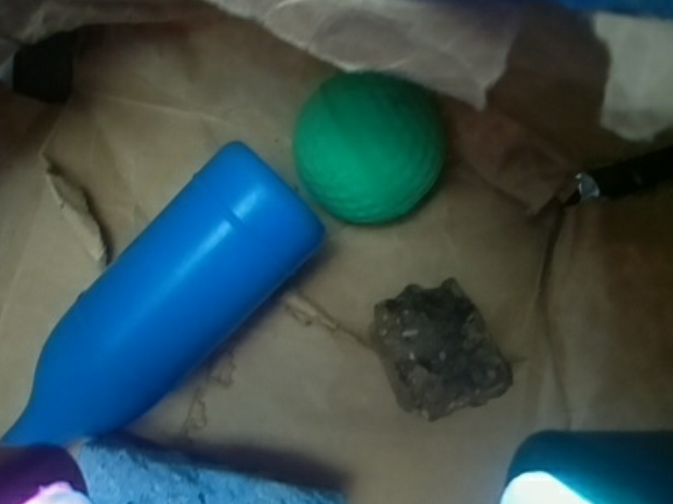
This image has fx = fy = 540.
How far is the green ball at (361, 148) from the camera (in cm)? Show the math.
True size ≈ 3.8 cm
Edges: (294, 148), (444, 148)
Size in pixels = 444 - 294 = 150 px
Depth = focal length × true size / size in pixels = 540 × 3.8 / 150 = 13.7 cm
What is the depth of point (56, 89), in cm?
15.4
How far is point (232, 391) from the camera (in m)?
0.15
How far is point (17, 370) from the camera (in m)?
0.15
